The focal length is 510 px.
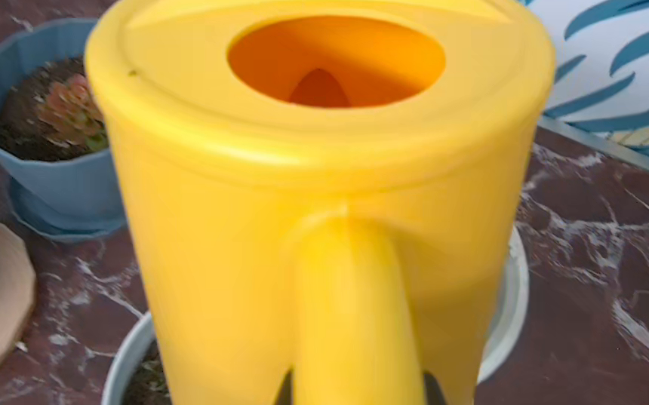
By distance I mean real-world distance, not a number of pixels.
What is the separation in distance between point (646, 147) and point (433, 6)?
0.635 metres

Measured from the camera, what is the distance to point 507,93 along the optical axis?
0.083 meters

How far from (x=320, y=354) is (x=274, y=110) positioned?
0.106 feet

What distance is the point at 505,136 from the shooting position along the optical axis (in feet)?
0.261

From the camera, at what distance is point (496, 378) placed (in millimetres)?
469

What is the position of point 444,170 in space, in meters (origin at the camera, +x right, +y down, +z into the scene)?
(0.018, -0.005, 0.074)

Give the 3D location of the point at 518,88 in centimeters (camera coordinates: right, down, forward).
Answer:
(3.4, -1.9, 8.4)

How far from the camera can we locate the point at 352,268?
0.219ft

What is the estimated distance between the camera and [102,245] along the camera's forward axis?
479 millimetres

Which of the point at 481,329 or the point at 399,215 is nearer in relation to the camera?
the point at 399,215

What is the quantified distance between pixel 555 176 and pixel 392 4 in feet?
1.718

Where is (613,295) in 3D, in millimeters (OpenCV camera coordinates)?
(294, 85, 514)

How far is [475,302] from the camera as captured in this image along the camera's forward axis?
3.90 inches

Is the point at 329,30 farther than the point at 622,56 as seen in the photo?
No

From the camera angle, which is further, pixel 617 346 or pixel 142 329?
pixel 617 346

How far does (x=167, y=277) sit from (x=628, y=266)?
56.1 centimetres

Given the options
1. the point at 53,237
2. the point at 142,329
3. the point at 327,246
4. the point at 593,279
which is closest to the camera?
the point at 327,246

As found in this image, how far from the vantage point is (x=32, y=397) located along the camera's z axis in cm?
42.7

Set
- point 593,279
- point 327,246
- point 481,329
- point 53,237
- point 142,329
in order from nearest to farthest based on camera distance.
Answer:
point 327,246 → point 481,329 → point 142,329 → point 53,237 → point 593,279

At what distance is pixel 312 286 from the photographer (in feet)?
0.220

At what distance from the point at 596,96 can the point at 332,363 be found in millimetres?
632

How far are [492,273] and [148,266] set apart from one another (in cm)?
6.5

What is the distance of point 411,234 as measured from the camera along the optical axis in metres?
0.078
